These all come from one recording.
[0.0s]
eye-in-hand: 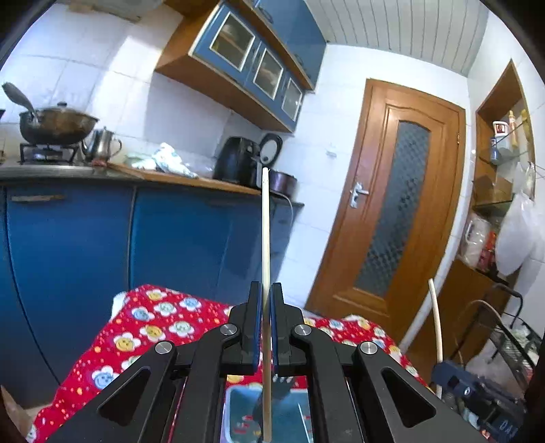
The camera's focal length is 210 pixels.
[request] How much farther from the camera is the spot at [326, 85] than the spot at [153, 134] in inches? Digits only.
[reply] 19
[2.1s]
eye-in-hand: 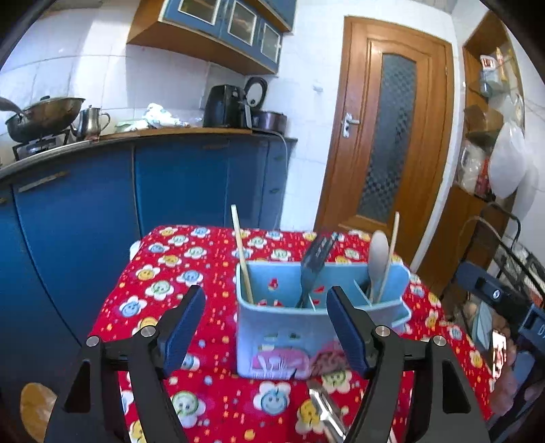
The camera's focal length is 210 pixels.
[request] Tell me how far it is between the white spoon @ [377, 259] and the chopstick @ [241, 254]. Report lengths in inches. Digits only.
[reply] 6
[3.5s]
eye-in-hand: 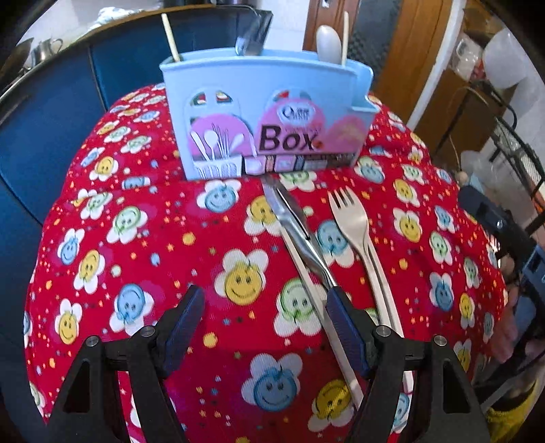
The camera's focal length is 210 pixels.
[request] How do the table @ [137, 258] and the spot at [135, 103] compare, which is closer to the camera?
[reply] table @ [137, 258]
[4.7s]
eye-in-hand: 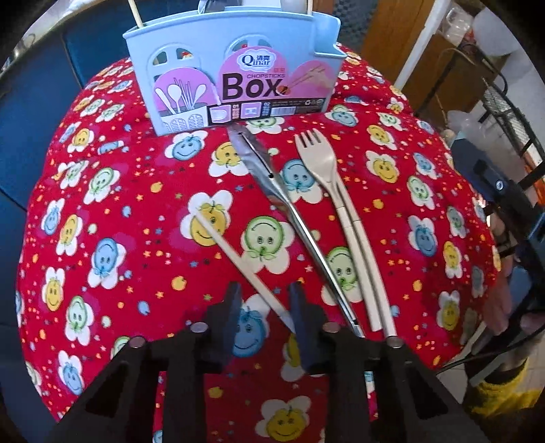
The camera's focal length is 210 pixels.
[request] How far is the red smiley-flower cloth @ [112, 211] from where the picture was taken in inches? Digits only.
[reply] 5
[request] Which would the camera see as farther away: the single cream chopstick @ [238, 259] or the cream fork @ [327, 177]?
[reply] cream fork
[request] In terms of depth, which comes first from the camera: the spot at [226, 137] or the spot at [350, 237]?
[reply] spot at [350, 237]
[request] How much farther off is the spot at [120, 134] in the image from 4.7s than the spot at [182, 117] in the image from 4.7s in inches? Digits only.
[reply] 1
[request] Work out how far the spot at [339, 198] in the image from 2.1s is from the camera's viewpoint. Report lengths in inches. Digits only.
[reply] 58
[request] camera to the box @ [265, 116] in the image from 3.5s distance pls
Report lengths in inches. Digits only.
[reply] 6
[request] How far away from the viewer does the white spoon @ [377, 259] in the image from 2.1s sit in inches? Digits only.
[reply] 8
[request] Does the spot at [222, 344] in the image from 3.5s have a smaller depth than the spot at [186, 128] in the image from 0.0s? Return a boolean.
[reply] true
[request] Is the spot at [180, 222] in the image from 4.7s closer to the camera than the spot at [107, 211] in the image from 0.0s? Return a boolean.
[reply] true
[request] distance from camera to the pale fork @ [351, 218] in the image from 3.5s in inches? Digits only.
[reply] 6
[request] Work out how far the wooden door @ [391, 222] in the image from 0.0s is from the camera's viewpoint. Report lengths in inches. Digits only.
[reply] 50
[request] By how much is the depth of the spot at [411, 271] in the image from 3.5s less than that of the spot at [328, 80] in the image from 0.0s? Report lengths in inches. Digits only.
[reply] 48
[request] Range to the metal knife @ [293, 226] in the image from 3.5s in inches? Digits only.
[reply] 6
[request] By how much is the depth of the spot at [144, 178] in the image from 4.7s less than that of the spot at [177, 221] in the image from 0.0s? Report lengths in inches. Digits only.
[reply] 20
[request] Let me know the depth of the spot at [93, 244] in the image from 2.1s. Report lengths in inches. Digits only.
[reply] 18
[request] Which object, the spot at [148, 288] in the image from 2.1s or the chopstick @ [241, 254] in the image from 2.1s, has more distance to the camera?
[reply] spot at [148, 288] in the image from 2.1s
